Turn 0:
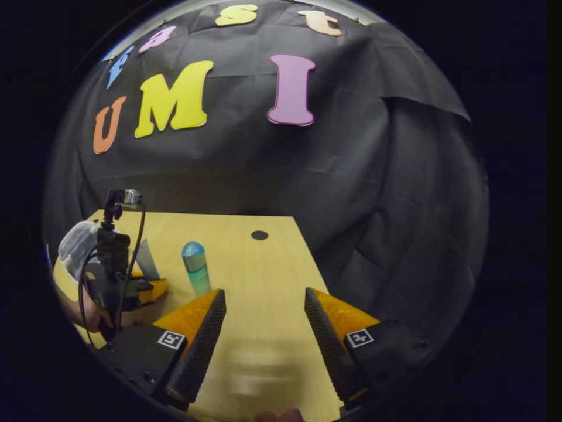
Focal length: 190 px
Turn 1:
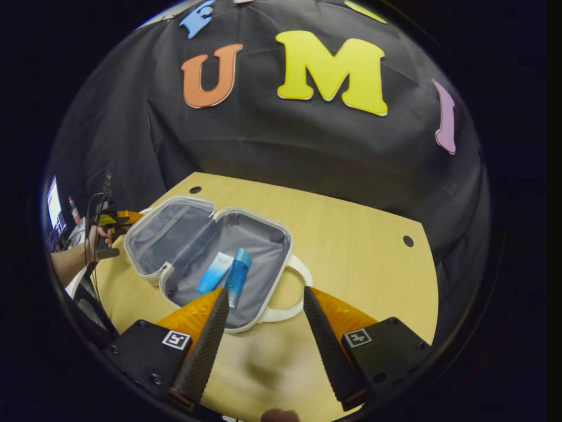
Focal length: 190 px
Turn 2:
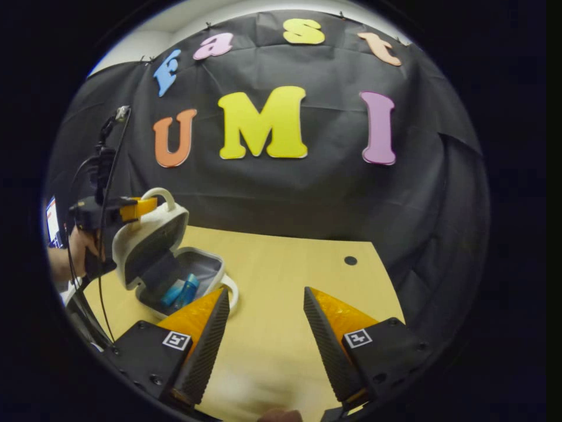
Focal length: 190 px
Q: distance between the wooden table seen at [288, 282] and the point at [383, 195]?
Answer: about 0.547m
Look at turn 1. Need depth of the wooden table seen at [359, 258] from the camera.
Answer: about 0.479m
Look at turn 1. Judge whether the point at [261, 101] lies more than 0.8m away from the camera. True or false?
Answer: false
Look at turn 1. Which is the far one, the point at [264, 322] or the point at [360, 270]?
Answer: the point at [360, 270]
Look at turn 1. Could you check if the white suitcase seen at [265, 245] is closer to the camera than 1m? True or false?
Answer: true
